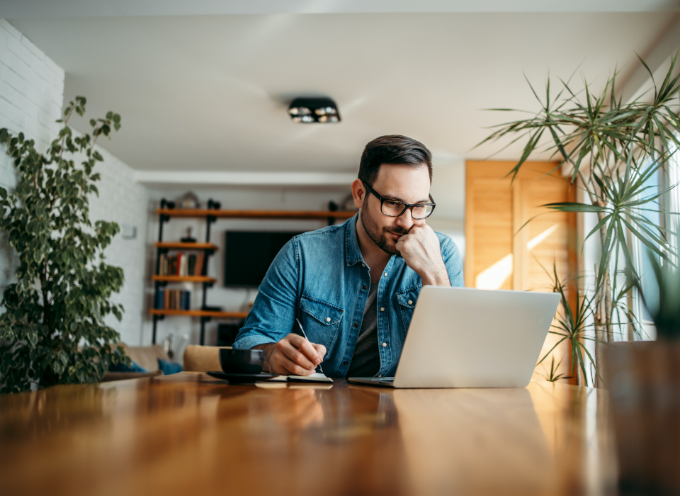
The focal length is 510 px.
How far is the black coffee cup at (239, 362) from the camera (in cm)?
91.5
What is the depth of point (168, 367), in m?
4.621
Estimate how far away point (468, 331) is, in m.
0.941
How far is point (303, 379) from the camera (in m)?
1.040
